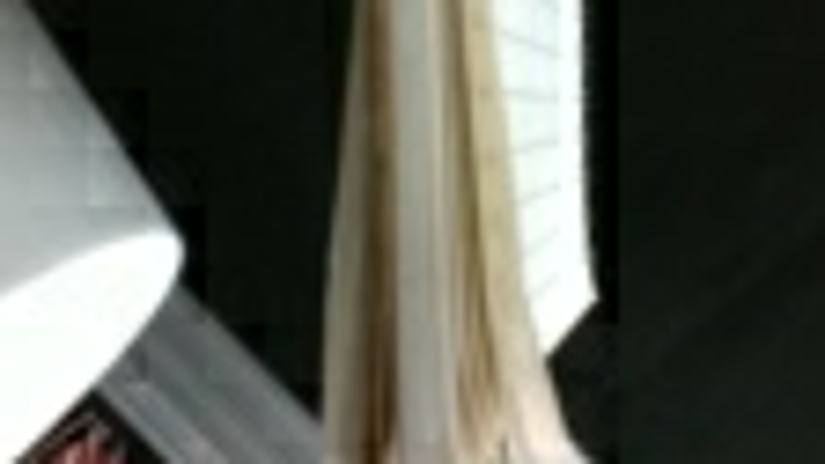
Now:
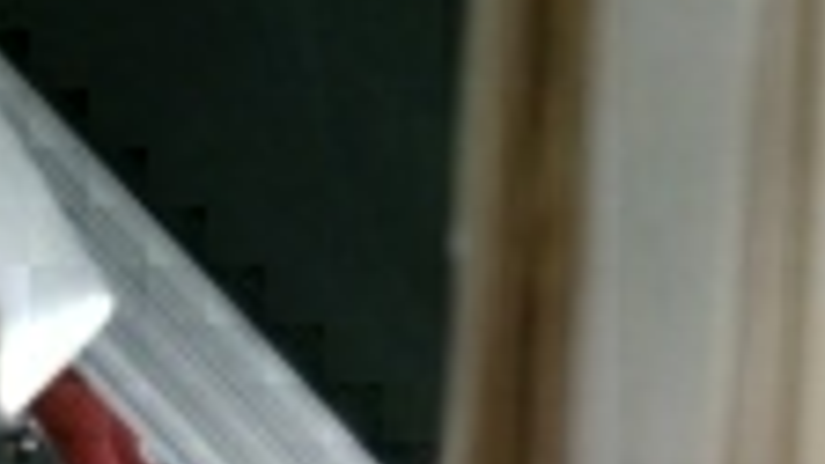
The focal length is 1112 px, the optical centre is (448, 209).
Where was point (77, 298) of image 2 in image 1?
[159, 235]
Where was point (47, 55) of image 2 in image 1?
hidden
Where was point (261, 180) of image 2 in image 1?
[275, 279]
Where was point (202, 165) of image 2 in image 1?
[222, 270]
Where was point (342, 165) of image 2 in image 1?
hidden
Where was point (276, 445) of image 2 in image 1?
out of view
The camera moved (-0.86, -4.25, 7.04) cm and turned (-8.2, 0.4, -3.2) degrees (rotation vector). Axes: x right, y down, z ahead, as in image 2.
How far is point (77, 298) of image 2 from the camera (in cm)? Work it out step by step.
Same point in image 1: (159, 235)
Lens distortion: small
Corrected for the turn = (159, 235) rotated by (8.2, -0.4, 3.2) degrees = (152, 59)
Disparity in y = 59 - 298 = -239 px
Pixels from centre = 59 - 209 = -150 px
Depth = (focal length * move down - pixels from centre * move ahead) / disparity = (1112 * (-4.25) - (-150) * 7.04) / (-239) = (-4726 - (-1056)) / (-239) = -3670 / (-239) = 15.4 cm
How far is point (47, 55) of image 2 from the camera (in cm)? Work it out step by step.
Same point in image 1: hidden, so can't triangulate
Depth by eye ≈ 59.7 cm
